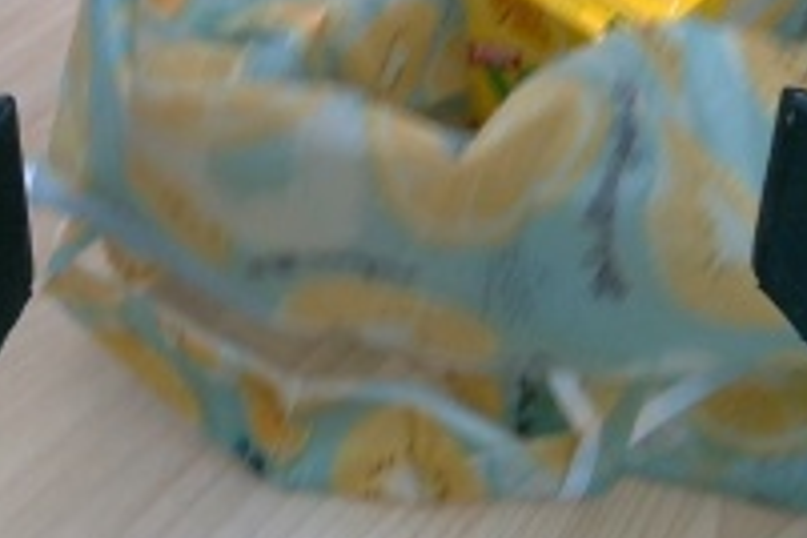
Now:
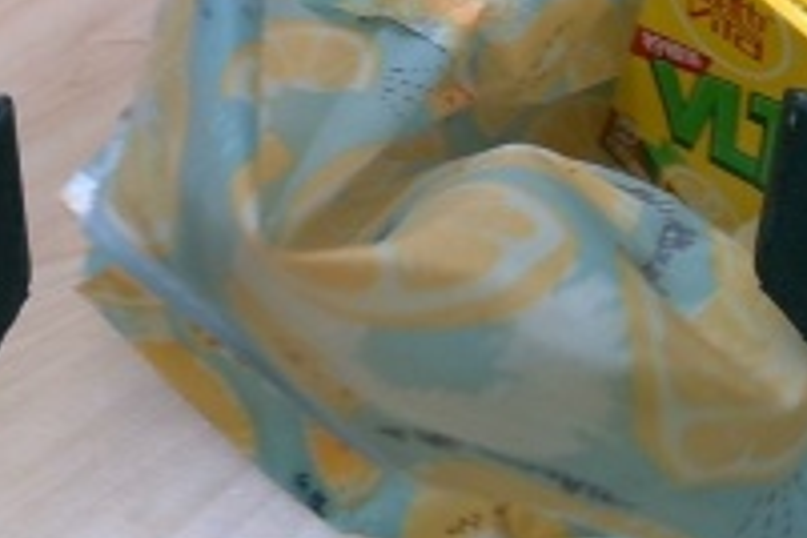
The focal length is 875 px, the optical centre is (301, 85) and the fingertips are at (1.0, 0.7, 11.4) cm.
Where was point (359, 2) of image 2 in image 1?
[232, 23]
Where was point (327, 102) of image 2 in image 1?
[210, 95]
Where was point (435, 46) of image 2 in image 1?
[289, 47]
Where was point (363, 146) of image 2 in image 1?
[241, 126]
